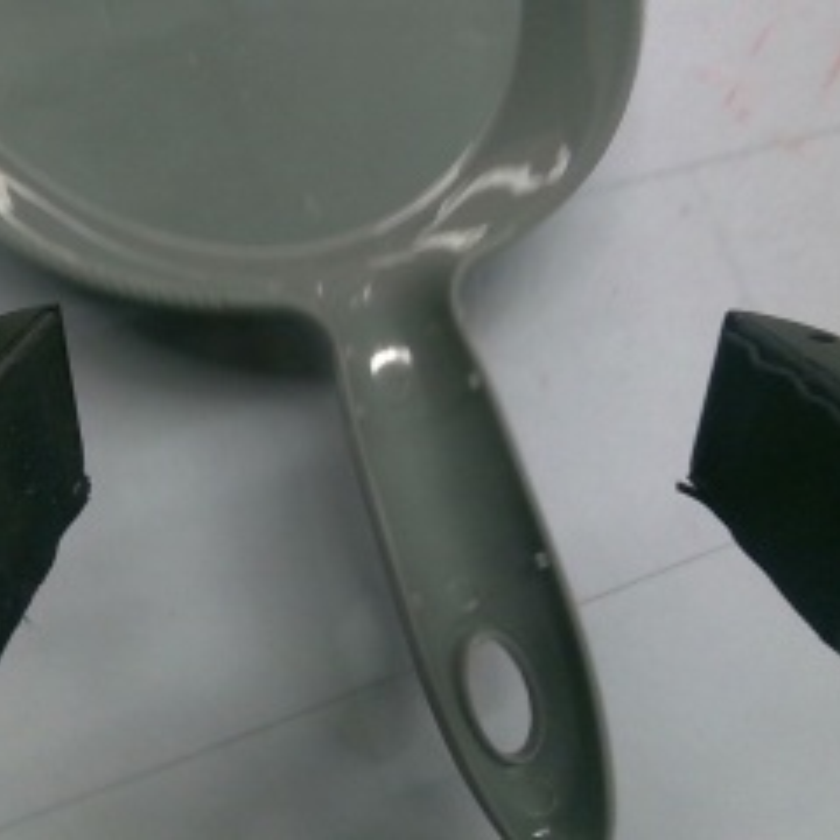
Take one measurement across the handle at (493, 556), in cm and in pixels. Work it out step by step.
Physical size ≈ 3.6 cm
Edge pixels: (395, 587), (549, 539)
Size in the image = sqrt((549 - 395)^2 + (587 - 539)^2) = 161 px
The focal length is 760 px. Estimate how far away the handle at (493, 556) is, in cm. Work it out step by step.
Distance from the camera = focal length * physical size / size in the image = 760 * 3.6 / 161 = 17.0 cm
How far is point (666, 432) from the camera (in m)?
0.18
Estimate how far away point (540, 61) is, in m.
0.20
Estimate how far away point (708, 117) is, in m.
0.20
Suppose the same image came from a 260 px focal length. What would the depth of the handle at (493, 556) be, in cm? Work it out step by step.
Distance from the camera = focal length * physical size / size in the image = 260 * 3.6 / 161 = 5.8 cm
